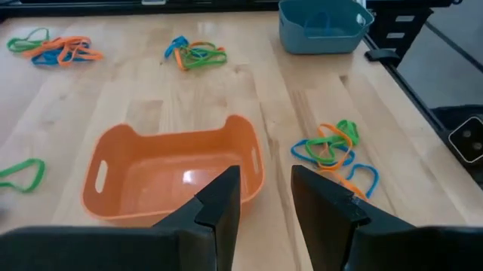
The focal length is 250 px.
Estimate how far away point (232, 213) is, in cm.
8.1
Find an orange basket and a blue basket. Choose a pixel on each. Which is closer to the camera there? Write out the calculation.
Orange basket: at (163, 165), depth: about 28.2 cm
Blue basket: at (322, 25), depth: about 48.7 cm
Comparison: 28.2 < 48.7
Closer to the camera: orange basket
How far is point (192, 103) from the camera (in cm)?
35.5
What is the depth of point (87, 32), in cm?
47.6
